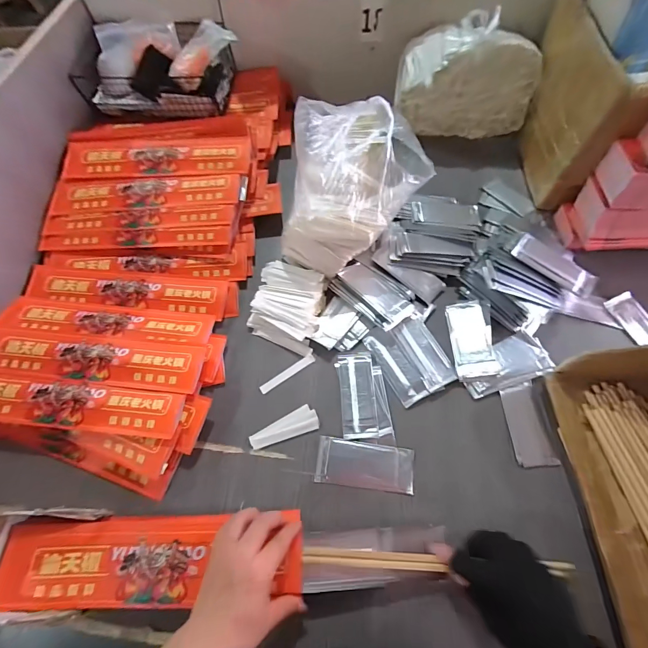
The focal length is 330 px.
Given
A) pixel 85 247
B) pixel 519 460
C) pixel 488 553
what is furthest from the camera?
pixel 85 247

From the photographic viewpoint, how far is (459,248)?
54.7 cm

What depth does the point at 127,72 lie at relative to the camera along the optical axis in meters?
0.628

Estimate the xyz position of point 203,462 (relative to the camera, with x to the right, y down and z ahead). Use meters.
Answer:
(-0.163, 0.186, 0.447)

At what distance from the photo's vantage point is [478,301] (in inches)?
20.40

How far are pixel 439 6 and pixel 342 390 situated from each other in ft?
2.364

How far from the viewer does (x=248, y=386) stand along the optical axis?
1.601 feet

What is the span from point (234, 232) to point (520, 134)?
61.8 centimetres

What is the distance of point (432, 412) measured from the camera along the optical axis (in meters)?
0.463

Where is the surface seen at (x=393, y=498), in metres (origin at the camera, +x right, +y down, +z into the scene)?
(0.087, 0.220, 0.418)

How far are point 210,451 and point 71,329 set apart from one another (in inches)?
11.44

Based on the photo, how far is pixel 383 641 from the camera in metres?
0.359

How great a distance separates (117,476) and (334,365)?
0.324 m

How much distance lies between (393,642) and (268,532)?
0.183 metres

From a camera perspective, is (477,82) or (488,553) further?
(477,82)

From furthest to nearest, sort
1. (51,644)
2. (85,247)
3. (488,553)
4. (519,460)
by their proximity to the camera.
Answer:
(51,644) > (85,247) > (519,460) > (488,553)

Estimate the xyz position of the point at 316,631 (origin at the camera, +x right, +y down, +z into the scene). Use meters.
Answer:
(-0.008, 0.341, 0.368)

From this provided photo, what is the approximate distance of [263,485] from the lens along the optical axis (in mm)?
432

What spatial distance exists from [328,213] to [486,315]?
284 millimetres

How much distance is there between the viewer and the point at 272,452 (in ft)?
1.465

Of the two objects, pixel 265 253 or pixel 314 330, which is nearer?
pixel 314 330

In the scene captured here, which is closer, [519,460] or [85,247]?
[519,460]

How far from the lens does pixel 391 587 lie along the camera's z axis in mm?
375
